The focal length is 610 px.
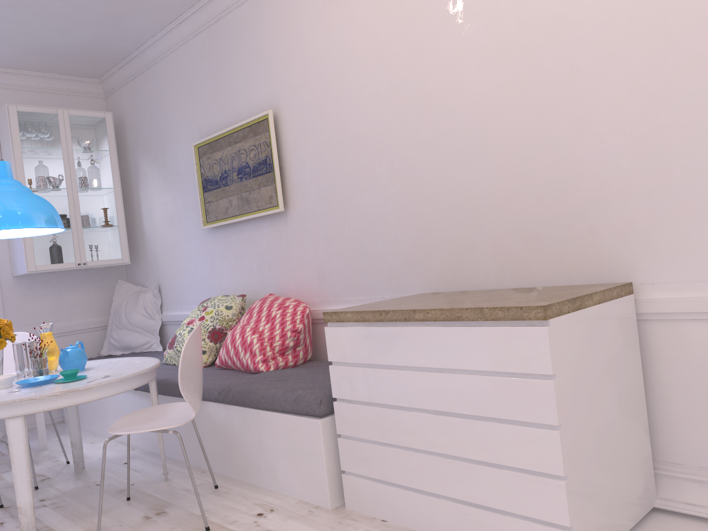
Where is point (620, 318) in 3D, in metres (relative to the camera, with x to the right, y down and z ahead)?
(0.96, 0.19, 2.21)

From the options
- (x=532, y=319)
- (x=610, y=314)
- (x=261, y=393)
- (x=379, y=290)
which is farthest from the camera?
(x=379, y=290)

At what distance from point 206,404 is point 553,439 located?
2007mm

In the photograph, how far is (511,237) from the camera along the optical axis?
2.71m

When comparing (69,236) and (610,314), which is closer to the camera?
(610,314)

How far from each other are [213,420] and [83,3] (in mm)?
2856

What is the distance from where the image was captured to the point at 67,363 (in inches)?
126

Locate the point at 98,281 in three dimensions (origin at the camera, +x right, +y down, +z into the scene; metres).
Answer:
(-2.27, 0.14, 5.46)

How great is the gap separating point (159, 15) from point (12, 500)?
3.24 metres

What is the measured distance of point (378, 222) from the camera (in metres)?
3.28

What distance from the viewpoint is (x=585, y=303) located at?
203 cm

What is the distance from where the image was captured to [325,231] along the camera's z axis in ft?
11.8

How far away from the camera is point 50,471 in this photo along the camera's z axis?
3.68 metres

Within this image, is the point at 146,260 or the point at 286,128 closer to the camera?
the point at 286,128

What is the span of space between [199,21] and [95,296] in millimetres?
2573

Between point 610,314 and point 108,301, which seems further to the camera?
point 108,301

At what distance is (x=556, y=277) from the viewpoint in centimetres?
257

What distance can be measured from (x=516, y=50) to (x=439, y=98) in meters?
0.44

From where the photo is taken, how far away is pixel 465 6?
2770 millimetres

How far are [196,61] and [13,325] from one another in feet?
8.52

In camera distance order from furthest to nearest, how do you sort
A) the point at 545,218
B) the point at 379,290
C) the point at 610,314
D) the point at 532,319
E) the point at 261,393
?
1. the point at 379,290
2. the point at 261,393
3. the point at 545,218
4. the point at 610,314
5. the point at 532,319

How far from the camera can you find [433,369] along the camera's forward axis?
2.22 m

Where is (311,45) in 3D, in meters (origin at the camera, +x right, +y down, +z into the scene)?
(-0.25, -1.27, 3.54)
